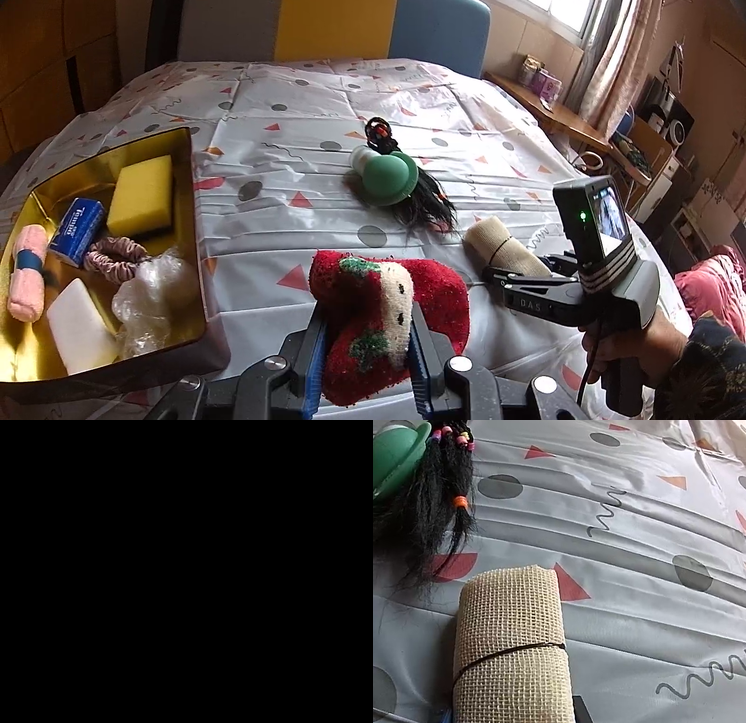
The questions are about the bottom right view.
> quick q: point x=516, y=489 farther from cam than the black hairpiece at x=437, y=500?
yes
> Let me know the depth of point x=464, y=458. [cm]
17.6
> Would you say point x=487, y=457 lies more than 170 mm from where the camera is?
yes
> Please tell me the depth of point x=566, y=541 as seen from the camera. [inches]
7.1
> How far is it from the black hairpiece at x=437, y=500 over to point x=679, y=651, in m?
0.147
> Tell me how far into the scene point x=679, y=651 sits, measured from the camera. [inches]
5.8
